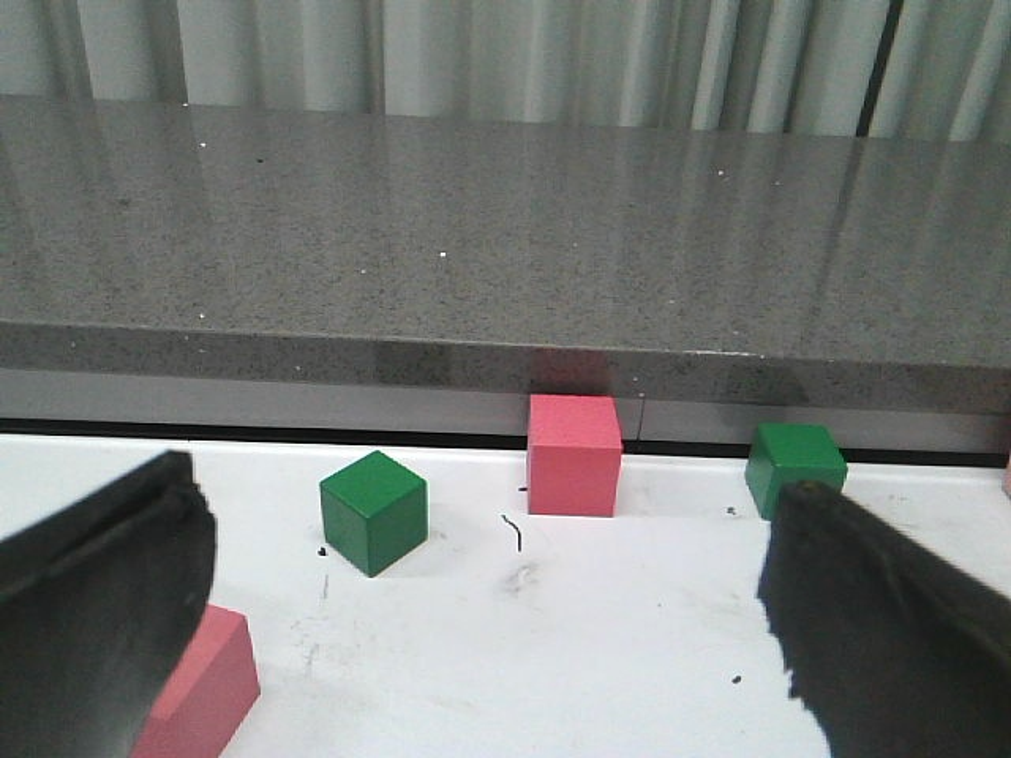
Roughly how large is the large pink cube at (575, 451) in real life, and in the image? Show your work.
Actual size ≈ 8.0 cm
Endpoints: (575, 397), (575, 514)
Apparent size = 514 - 397 = 117 px
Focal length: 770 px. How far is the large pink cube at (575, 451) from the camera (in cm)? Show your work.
Depth = focal length · actual size / apparent size = 770 · 8.0 / 117 = 52.6 cm
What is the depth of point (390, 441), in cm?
59.9
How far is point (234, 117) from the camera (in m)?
1.043
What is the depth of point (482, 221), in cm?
75.1
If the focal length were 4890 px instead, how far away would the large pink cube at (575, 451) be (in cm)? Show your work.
Depth = focal length · actual size / apparent size = 4890 · 8.0 / 117 = 334.4 cm
